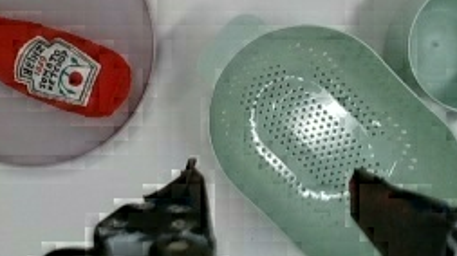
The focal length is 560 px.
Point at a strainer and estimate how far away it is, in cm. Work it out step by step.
Position in the image: (333, 141)
Opposite edges: (263, 212), (399, 77)
Size in the image = sqrt((399 - 263)**2 + (212 - 77)**2) = 192 px
Real size ~ 18.1 cm
Distance from the camera = focal length * real size / size in the image = 560 * 18.1 / 192 = 52.8 cm
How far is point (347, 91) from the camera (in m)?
0.55
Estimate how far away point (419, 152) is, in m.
0.53
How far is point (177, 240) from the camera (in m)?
0.11
